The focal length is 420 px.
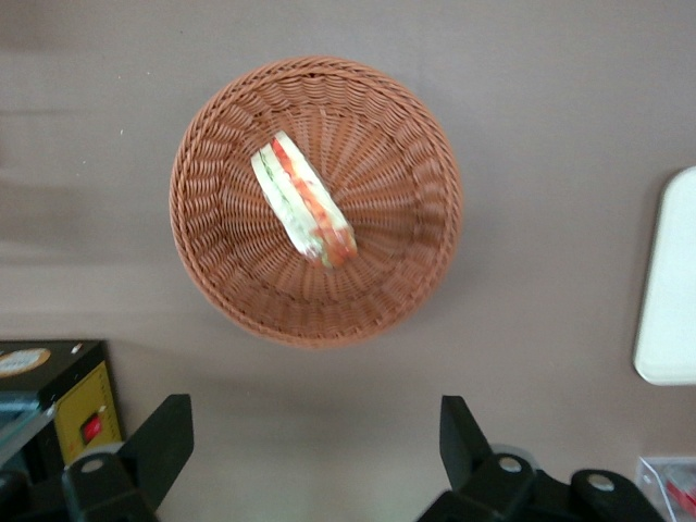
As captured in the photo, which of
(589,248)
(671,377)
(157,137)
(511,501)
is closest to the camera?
(511,501)

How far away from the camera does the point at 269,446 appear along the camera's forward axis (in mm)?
569

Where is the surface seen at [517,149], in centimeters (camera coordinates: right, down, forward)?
(18.2, -12.8, 45.9)

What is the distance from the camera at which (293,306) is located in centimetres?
49.0

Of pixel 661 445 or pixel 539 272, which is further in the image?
pixel 661 445

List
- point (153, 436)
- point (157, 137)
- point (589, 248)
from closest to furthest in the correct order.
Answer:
point (153, 436)
point (157, 137)
point (589, 248)

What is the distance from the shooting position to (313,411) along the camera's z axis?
55.3cm

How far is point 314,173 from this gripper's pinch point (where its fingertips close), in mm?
275

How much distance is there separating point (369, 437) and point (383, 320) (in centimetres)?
19.9

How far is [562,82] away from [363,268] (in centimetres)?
28.9

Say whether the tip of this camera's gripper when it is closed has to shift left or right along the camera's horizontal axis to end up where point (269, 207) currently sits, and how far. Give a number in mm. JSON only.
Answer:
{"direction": "left", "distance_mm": 76}

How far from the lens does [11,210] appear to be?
1.586 feet

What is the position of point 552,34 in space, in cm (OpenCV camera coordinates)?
(20.6, -23.7, 42.8)

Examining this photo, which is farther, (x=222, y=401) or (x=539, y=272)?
(x=222, y=401)

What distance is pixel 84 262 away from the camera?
499mm

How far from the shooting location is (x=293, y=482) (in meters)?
0.585

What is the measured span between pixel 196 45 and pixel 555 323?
1.689 ft

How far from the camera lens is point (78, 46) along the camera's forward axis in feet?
1.427

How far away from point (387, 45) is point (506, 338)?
1.196 feet

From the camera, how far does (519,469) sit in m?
0.101

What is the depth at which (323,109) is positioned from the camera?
1.441ft

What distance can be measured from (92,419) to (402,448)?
0.386 meters

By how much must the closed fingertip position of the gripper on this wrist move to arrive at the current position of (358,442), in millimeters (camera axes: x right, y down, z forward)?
(22, 183, 402)

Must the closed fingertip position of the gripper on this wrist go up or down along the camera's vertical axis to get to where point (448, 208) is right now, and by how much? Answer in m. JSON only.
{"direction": "up", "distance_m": 0.111}

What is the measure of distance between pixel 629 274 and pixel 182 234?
1.671 feet

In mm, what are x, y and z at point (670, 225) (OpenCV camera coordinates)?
(365, -47, 478)

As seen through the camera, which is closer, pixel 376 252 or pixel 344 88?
pixel 344 88
